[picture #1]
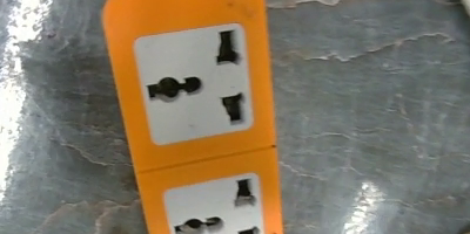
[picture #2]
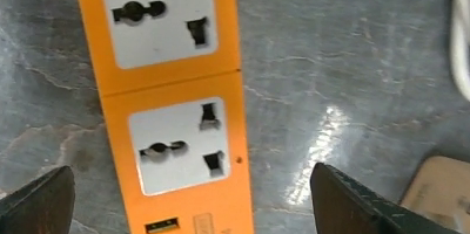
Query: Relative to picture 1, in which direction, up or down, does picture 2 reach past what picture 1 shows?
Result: down
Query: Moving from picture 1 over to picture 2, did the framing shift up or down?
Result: down
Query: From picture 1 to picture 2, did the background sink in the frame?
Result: no
